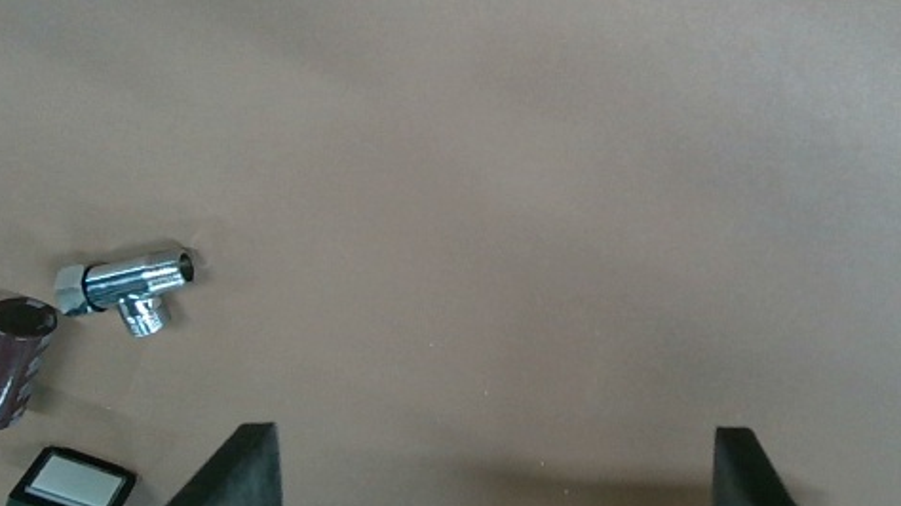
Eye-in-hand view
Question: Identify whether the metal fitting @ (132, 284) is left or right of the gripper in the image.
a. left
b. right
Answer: a.

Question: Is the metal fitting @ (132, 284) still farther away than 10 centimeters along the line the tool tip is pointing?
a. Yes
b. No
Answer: a.

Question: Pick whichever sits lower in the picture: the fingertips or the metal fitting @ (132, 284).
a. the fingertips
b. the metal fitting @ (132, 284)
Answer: a.

